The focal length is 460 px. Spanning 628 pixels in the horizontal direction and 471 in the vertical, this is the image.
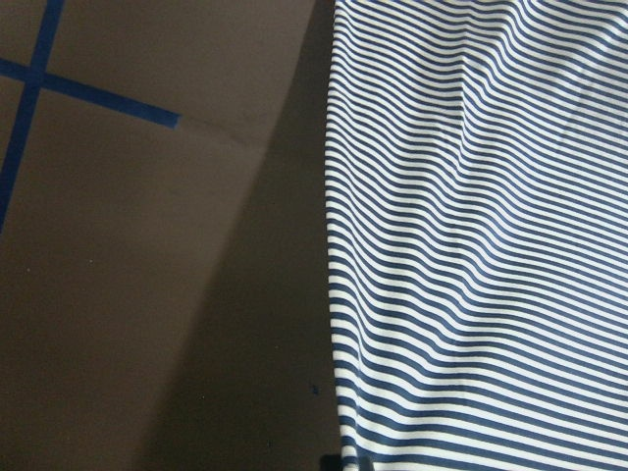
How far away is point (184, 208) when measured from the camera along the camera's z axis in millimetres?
295

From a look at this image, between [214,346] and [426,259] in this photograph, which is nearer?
[426,259]

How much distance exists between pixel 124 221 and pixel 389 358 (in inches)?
7.27

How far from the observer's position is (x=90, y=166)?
0.290m

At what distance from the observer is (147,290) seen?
0.295 m

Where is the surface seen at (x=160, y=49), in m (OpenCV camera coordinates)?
(-0.098, -0.120, 0.291)

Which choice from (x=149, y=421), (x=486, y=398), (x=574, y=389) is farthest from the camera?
(x=149, y=421)

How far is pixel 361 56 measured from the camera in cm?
30.2

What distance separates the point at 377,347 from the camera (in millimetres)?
249

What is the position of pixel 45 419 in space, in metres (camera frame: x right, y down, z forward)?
(-0.173, 0.117, 0.293)

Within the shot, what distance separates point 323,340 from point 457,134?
16.5 centimetres

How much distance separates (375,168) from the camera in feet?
0.972

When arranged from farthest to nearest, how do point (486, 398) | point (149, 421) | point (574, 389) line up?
1. point (149, 421)
2. point (574, 389)
3. point (486, 398)

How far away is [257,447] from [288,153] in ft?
0.645

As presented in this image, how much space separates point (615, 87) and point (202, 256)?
1.012 ft

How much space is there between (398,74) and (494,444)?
235 millimetres

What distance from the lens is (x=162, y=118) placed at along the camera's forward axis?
29.2 cm

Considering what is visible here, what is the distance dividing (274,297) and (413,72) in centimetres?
18.1

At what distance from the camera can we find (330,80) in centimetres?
29.6

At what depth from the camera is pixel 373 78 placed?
0.306m

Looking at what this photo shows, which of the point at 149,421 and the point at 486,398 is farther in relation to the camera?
the point at 149,421

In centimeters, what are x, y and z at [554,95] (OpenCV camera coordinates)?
(16.9, -10.0, 32.0)

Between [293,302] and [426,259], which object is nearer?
[426,259]
